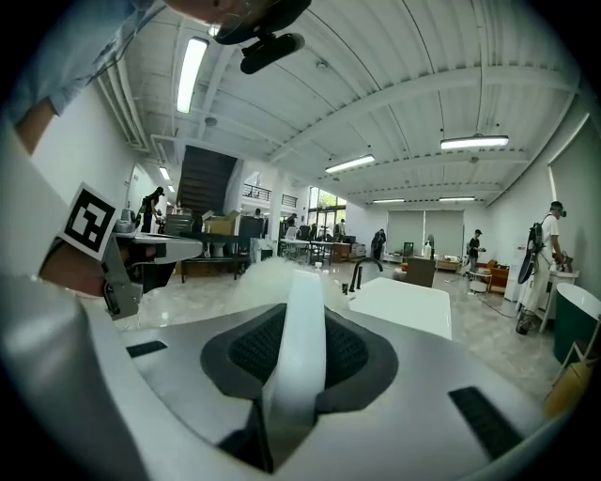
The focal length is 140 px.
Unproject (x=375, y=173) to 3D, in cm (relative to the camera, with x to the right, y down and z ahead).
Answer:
(183.9, -155.2, 318.2)

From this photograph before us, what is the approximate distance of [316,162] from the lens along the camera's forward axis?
11.184 ft

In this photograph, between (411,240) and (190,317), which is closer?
(190,317)

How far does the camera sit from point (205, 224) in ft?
7.96

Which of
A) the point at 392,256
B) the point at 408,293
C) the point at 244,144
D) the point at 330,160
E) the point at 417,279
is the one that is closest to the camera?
the point at 408,293

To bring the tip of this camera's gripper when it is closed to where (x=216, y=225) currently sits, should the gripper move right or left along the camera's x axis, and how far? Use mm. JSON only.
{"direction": "left", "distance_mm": 1713}

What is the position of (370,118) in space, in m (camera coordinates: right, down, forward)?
(1.069, -1.821, 1.722)

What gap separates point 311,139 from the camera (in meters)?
2.51

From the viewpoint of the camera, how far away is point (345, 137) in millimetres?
2322

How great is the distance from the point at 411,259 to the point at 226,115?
3.99 metres

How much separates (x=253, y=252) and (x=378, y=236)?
5062mm

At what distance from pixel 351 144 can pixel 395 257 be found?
511.7 centimetres

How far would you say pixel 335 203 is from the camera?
594.2cm

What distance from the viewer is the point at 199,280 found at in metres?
2.13

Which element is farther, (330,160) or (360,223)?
(360,223)

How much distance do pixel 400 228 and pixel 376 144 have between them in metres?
4.25

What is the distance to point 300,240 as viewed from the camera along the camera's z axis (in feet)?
14.19

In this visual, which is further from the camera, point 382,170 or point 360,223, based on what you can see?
point 360,223

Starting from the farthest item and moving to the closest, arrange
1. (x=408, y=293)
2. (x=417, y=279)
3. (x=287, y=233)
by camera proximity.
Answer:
(x=287, y=233) > (x=417, y=279) > (x=408, y=293)

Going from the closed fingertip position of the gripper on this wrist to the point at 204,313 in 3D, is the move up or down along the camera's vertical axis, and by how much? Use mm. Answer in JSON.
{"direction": "down", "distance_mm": 825}

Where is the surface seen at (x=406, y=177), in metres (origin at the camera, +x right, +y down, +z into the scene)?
(2.921, -1.623, 3.296)

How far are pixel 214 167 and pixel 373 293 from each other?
13.532ft

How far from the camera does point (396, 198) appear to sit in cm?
456.9

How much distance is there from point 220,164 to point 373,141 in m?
3.53

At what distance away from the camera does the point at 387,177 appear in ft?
11.69

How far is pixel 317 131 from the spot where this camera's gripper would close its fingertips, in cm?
263.9

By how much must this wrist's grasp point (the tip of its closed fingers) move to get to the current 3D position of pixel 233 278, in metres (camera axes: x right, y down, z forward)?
(-1.351, 0.811, 2.449)
